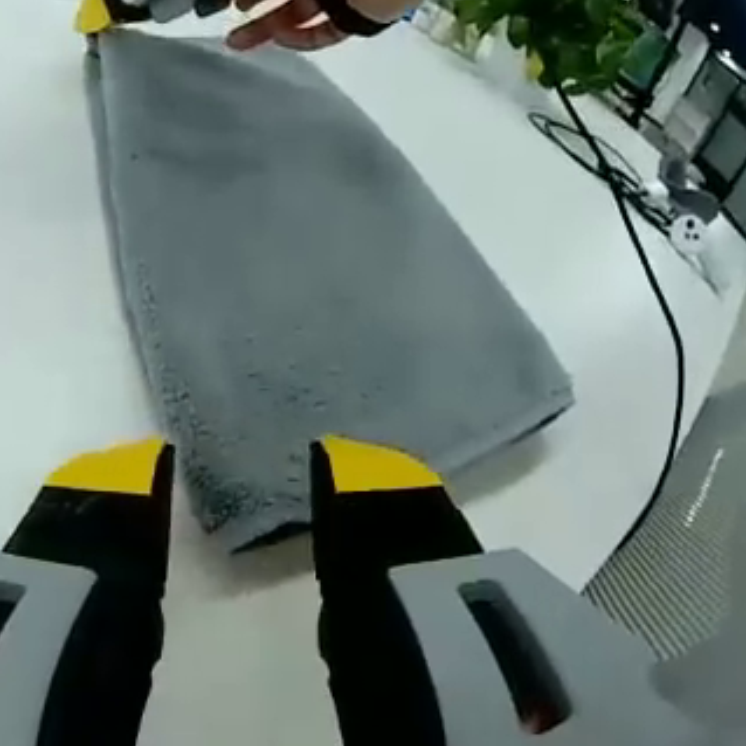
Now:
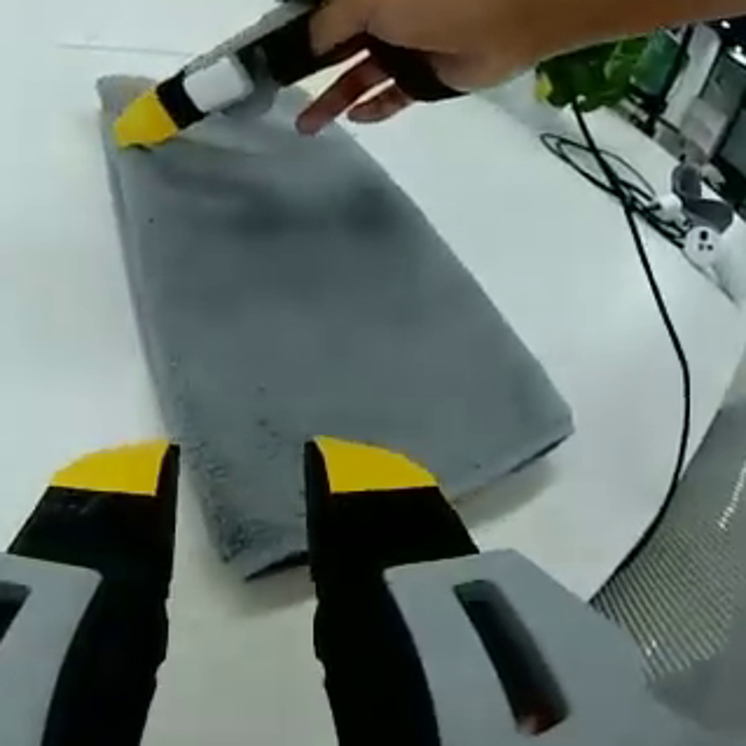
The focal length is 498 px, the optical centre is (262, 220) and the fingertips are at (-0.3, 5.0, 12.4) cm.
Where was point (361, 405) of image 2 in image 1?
[353, 360]
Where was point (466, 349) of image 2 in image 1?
[459, 307]
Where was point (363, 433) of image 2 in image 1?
[360, 405]
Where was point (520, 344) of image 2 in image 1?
[518, 307]
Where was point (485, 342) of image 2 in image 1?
[479, 301]
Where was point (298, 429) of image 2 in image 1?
[287, 383]
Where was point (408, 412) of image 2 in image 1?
[402, 371]
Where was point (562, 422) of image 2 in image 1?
[561, 392]
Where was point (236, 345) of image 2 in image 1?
[221, 290]
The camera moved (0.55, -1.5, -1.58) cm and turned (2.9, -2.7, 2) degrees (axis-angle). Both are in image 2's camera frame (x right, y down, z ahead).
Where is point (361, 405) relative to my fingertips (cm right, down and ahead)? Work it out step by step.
Match in image 1: (353, 360)
Lens distortion: too large to triangulate
Depth ≈ 18.2 cm
Right of the camera ≈ 3.9 cm
Down from the camera ≈ 7.2 cm
From the fingertips = (right, down, depth) − fingertips = (3.9, 7.2, 18.2) − (-0.3, 5.0, 12.4) = (4.2, 2.2, 5.8) cm
Is that point where the fingertips would close? no
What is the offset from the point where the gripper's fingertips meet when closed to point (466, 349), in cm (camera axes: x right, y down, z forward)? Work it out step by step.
Match in image 1: (459, 307)
Lens distortion: too large to triangulate
Depth ≈ 21.9 cm
Right of the camera ≈ 9.8 cm
Down from the camera ≈ 6.2 cm
From the fingertips = (right, down, depth) − fingertips = (9.8, 6.2, 21.9) − (-0.3, 5.0, 12.4) = (10.1, 1.2, 9.5) cm
Is that point where the fingertips would close? no
